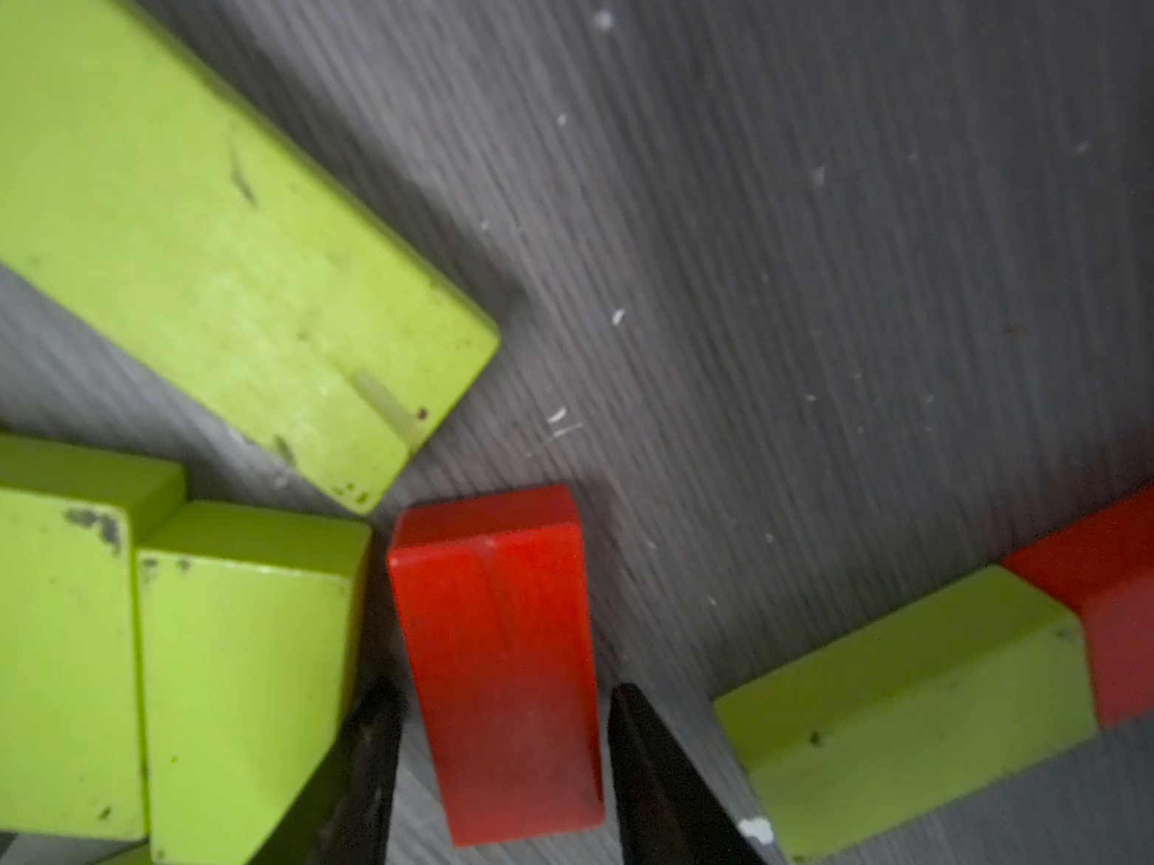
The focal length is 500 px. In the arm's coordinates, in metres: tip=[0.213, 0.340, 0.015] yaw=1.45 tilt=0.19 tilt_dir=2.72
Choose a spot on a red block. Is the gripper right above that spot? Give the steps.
Red block: pixel (496, 630)
Where the gripper would land: (514, 708)
Error right in the image ≈ -0.003 m
Error up in the image ≈ 0.027 m
Image right, in the arm's axes = (cos(yaw), sin(yaw)) = (cos(1.45), sin(1.45)) = (0.121, 0.993)
Image up, in the arm's axes = (-sin(yaw), cos(yaw)) = (-0.993, 0.121)
Move = error right * image right + error up * image up = -0.003 * (0.121, 0.993) + 0.027 * (-0.993, 0.121) = (-0.027, 0.000) m
Goal = tip + move = (0.213, 0.340) + (-0.027, 0.000) = (0.186, 0.340) m
Distance to move = sqrt((-0.027)^2 + 0.000^2) = 0.027 m
Lined up (within 0.02 m)? 0.027 >= 0.02, so no
